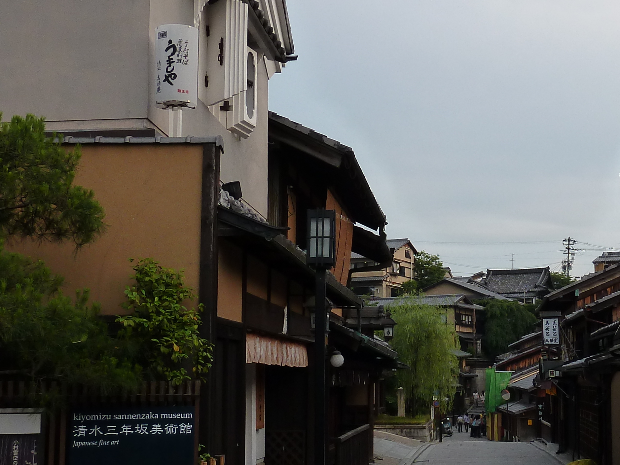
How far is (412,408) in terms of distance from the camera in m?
58.9

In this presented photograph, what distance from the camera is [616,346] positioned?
61.4 feet

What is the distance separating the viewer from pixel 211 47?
51.2 feet

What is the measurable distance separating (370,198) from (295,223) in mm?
3280

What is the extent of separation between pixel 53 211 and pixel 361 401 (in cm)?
1985

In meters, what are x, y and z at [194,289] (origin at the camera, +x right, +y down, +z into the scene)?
(-1.32, 0.67, 11.56)

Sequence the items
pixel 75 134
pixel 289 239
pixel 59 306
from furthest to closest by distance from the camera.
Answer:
1. pixel 289 239
2. pixel 75 134
3. pixel 59 306

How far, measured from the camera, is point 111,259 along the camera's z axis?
11.9 m

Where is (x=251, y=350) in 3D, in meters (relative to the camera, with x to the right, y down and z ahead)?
(-0.84, 1.72, 14.34)

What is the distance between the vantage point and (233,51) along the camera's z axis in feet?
51.5

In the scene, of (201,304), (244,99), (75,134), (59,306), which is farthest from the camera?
(244,99)

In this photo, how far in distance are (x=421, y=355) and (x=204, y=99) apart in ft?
137

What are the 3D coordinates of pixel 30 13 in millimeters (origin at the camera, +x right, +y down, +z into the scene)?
(-3823, -3026, 14282)

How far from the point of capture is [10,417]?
10837mm

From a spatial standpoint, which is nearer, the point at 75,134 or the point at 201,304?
the point at 201,304

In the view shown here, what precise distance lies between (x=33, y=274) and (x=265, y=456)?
10.4 meters

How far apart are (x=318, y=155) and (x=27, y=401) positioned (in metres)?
10.0

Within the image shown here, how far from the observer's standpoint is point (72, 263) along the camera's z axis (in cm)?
1197

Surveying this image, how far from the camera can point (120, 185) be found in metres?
12.0

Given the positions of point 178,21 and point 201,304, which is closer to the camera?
point 201,304

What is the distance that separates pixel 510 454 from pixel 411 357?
58.6ft

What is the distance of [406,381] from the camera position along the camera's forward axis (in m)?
55.8

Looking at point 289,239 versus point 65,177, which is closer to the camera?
point 65,177
